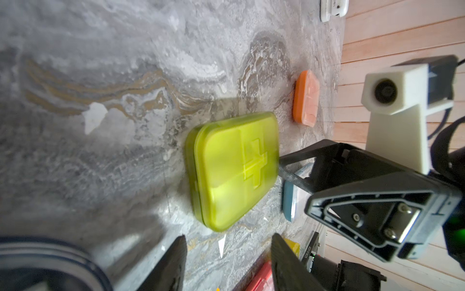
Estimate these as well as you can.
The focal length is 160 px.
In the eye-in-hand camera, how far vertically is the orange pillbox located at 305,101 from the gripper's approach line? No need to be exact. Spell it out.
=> up by four centimetres
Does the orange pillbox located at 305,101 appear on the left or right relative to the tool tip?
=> right
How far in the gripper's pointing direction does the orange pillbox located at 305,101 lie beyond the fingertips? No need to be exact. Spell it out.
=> sixteen centimetres
